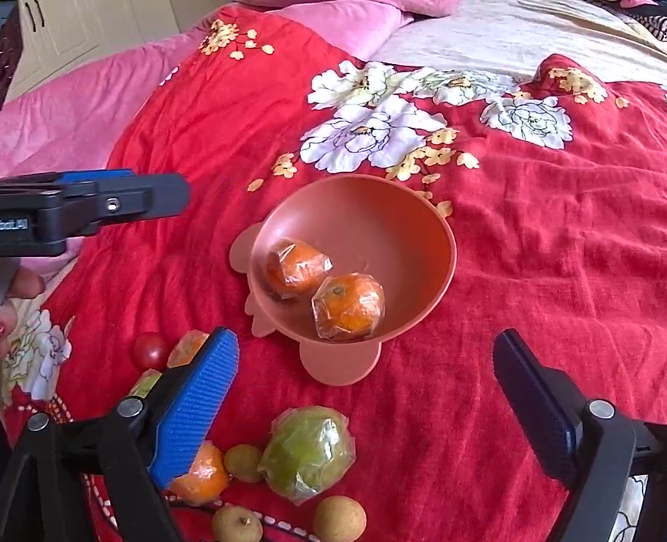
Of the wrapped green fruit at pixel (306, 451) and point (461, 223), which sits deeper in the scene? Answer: point (461, 223)
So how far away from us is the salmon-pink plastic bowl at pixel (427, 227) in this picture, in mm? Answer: around 240 millimetres
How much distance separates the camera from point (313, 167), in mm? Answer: around 345 millimetres
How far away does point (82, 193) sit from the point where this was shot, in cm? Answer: around 10.2 centimetres
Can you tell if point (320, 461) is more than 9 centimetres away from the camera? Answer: yes
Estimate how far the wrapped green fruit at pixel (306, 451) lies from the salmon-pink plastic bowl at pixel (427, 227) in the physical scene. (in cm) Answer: around 16.2 centimetres
